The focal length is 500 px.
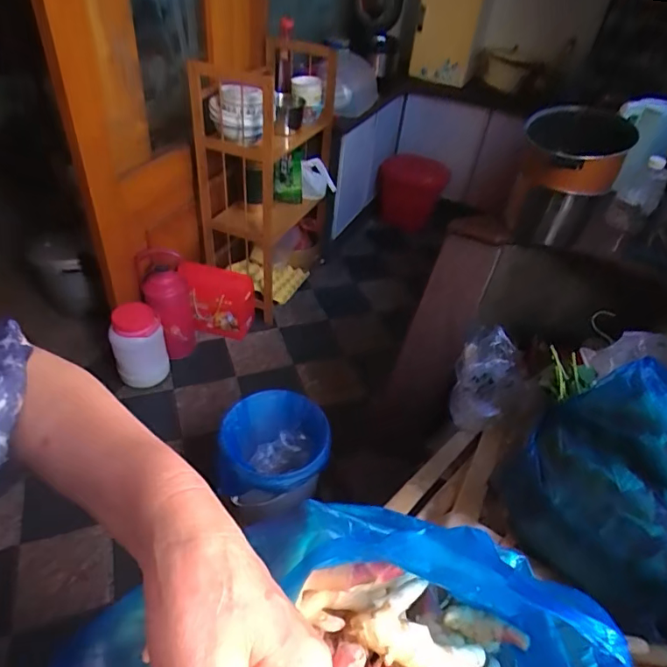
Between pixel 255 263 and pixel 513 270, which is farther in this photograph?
pixel 255 263

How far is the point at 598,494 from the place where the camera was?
66.8 cm

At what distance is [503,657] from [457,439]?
0.790 metres

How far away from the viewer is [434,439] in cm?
148.1

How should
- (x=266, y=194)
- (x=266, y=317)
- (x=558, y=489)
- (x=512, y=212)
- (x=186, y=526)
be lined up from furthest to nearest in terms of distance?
(x=266, y=317) → (x=266, y=194) → (x=512, y=212) → (x=558, y=489) → (x=186, y=526)

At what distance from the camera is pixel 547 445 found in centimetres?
75.6

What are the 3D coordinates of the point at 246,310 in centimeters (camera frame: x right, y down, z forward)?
(-38.1, -10.1, 216.7)

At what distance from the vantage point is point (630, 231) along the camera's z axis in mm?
1377

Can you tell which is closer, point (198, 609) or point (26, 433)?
point (198, 609)

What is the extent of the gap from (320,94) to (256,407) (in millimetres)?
1553

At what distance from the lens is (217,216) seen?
86.79 inches

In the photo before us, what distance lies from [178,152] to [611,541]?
6.207 ft

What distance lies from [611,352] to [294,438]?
867 millimetres

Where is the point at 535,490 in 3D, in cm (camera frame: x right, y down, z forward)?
(30.1, 23.5, 74.0)

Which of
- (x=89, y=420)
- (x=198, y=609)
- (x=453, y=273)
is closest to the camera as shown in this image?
(x=198, y=609)

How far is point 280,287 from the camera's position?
7.360 ft

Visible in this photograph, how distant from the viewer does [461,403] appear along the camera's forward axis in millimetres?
1269

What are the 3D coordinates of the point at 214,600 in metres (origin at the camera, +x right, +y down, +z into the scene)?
(-0.046, 0.103, 0.192)

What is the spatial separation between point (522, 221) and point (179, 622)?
1.281m

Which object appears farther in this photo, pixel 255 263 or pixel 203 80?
pixel 255 263

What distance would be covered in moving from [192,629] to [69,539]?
1.433m

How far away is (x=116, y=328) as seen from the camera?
173.1 cm

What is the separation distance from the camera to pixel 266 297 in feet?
6.956
